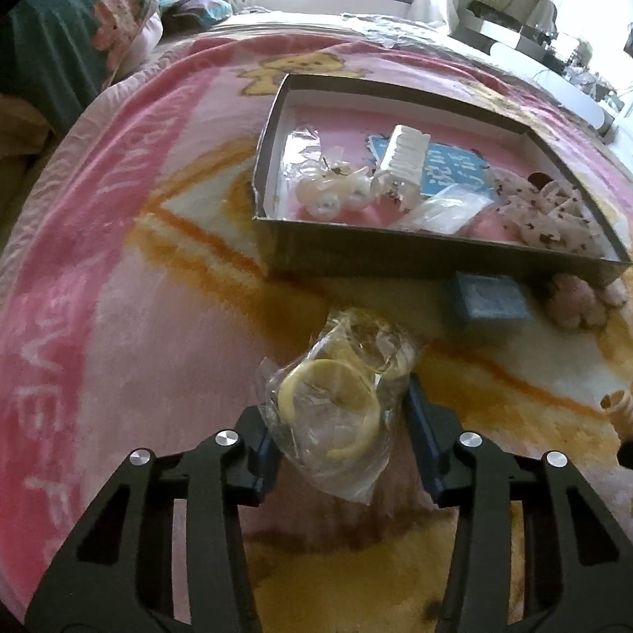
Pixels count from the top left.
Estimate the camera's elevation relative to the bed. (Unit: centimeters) The camera is at 13cm.
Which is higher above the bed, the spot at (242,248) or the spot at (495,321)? It's the spot at (495,321).
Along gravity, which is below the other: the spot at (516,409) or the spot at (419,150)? It's the spot at (516,409).
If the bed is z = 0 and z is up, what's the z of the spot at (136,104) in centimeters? It's 2cm up.
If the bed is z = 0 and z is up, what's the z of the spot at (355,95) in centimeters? It's 3cm up.
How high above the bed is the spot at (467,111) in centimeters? It's 4cm up.
